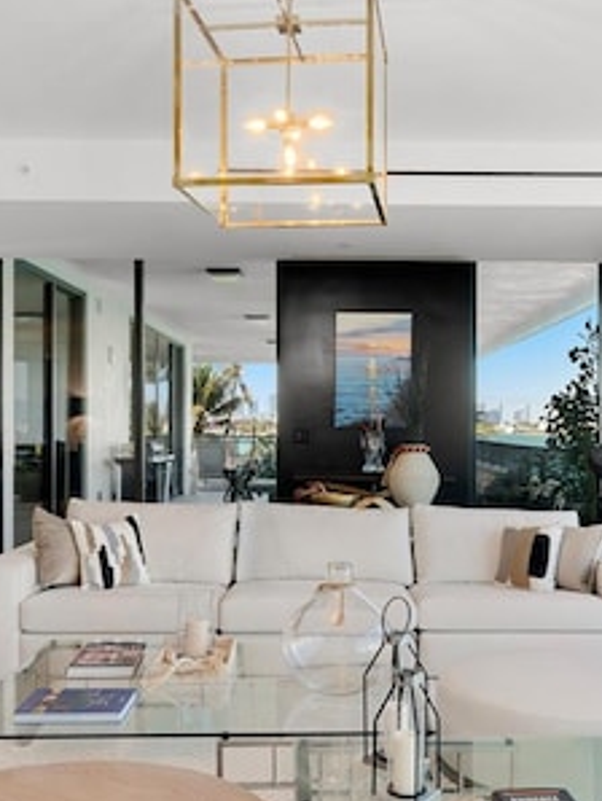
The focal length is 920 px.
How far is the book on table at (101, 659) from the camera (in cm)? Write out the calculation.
Opposite edges: (70, 659), (144, 659)
True size ≈ 24.5 cm
Size in the image = 144 - 70 = 74 px
Distance = focal length × true size / size in the image = 920 × 24.5 / 74 = 304.6 cm
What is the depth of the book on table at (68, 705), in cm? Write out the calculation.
Opposite edges: (17, 705), (135, 705)
True size ≈ 33.8 cm
Size in the image = 135 - 17 = 118 px
Distance = focal length × true size / size in the image = 920 × 33.8 / 118 = 263.5 cm
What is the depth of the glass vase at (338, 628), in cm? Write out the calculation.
Opposite edges: (366, 592), (301, 683)
True size ≈ 32.8 cm
Size in the image = √((366 - 301)² + (683 - 592)²) = 112 px
Distance = focal length × true size / size in the image = 920 × 32.8 / 112 = 269.4 cm
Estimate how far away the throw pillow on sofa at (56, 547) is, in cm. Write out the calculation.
Opposite edges: (39, 506), (48, 588)
True size ≈ 38.6 cm
Size in the image = √((48 - 39)² + (588 - 506)²) = 82 px
Distance = focal length × true size / size in the image = 920 × 38.6 / 82 = 433.1 cm
